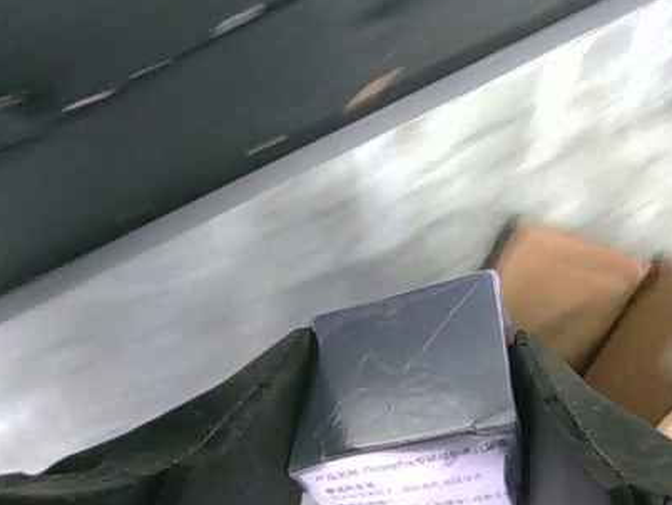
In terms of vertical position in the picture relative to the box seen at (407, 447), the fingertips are further up.
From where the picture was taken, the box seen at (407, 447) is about 4.5 inches away.
